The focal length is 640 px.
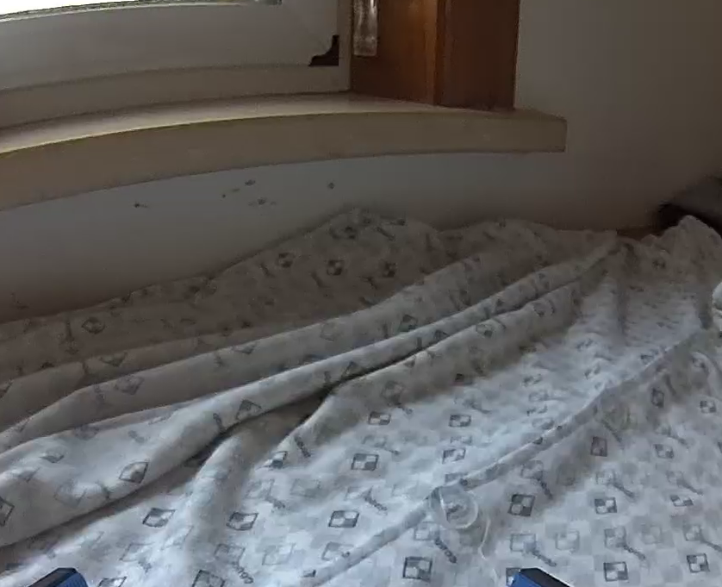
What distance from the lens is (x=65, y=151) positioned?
0.283 meters

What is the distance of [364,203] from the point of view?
440mm

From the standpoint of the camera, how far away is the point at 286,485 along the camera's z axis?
218 mm

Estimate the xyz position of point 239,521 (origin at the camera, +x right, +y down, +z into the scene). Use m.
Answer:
(-0.039, 0.074, 0.201)

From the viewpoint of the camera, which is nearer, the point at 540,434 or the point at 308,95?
the point at 540,434

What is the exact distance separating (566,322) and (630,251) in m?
0.181

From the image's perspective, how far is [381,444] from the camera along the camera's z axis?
0.802 ft

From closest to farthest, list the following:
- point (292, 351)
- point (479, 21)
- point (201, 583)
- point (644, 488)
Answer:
point (201, 583) → point (644, 488) → point (292, 351) → point (479, 21)

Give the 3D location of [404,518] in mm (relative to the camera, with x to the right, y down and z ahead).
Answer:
(15, 75, 209)

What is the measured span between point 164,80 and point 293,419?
29.0 centimetres

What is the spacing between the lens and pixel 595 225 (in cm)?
60.5

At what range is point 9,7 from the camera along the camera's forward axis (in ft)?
1.223

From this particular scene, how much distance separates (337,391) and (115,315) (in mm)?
130

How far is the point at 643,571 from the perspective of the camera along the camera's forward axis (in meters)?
0.189

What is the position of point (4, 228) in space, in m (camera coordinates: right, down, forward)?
(-0.186, -0.041, 0.306)

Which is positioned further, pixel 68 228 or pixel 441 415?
pixel 68 228

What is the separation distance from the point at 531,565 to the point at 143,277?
0.270 m

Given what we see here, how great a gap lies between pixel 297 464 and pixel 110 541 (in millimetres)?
75

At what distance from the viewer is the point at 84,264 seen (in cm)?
34.0

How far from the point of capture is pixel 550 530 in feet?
0.681

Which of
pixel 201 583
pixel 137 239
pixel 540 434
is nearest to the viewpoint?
pixel 201 583

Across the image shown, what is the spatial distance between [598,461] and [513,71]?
0.324 metres

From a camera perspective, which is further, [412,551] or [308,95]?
[308,95]
